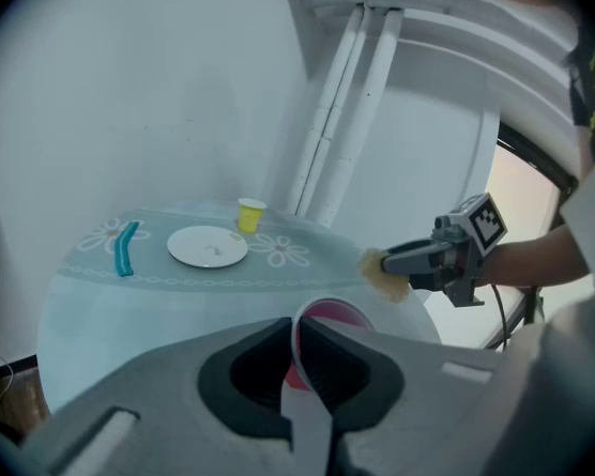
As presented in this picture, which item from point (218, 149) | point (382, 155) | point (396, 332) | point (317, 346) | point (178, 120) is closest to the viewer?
point (317, 346)

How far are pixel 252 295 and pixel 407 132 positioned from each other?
0.987 meters

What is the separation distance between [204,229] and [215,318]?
233 millimetres

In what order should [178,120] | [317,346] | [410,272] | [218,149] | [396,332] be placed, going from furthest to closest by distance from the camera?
[218,149] → [178,120] → [396,332] → [410,272] → [317,346]

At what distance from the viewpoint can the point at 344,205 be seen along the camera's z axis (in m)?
0.879

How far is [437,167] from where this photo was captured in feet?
1.994

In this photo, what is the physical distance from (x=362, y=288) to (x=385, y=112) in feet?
3.000

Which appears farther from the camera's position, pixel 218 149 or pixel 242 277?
pixel 218 149

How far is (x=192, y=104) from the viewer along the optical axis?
17.47 inches

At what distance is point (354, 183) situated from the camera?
0.841m

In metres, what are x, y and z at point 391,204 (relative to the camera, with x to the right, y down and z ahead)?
(0.488, -0.174, 0.764)

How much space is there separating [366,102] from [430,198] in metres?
0.539

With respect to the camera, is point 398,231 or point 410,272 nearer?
point 410,272

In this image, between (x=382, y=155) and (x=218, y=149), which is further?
(x=382, y=155)

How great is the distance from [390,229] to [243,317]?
82.9 centimetres

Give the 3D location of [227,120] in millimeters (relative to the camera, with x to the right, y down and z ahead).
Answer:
(-313, -531, 596)

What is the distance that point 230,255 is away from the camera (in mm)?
296

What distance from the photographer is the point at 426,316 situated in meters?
0.310

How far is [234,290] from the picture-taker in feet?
0.756

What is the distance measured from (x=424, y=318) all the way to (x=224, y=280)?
0.441 m

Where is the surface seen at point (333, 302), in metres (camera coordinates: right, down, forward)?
(0.029, 0.053, 0.125)

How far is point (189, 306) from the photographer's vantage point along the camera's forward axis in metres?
0.176

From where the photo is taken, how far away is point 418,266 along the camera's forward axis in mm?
187
